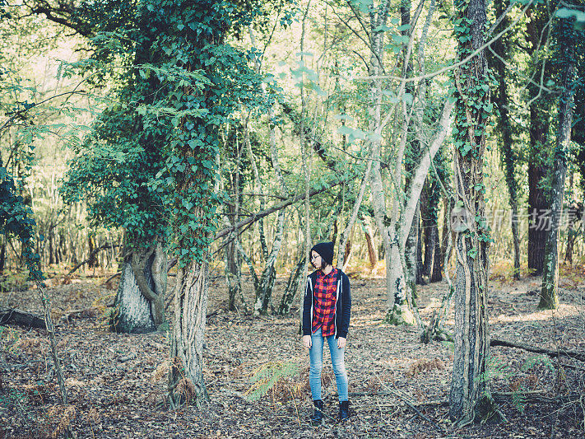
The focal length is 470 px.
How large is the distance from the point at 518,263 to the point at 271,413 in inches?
515

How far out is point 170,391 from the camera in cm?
533

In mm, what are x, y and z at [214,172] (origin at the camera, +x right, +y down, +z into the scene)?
(-926, -556, 5559)

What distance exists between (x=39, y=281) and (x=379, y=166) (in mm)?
7102

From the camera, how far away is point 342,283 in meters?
4.78

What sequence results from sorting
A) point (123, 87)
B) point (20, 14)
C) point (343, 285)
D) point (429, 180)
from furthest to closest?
1. point (429, 180)
2. point (20, 14)
3. point (123, 87)
4. point (343, 285)

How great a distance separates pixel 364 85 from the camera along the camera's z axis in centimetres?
1006

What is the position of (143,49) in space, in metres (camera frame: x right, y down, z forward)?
(-2.49, -2.83, 7.86)

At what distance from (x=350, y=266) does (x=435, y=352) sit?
49.8 feet

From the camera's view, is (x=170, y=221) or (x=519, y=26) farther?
(x=519, y=26)

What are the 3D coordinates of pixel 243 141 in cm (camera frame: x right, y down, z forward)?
(-120, -191, 1143)

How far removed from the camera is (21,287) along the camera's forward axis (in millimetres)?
15277

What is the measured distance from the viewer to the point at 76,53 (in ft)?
48.0

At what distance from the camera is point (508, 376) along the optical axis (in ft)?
15.3

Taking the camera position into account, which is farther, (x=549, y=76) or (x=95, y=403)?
(x=549, y=76)

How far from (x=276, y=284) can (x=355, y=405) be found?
13403 mm

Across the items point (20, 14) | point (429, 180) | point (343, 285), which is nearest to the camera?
point (343, 285)

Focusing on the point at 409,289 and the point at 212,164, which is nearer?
the point at 212,164

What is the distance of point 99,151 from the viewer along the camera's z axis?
23.3 ft

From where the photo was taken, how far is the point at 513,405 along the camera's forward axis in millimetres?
4582

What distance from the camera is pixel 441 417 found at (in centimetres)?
459

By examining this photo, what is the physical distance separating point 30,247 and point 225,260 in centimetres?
931

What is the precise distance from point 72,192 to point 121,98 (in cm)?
194
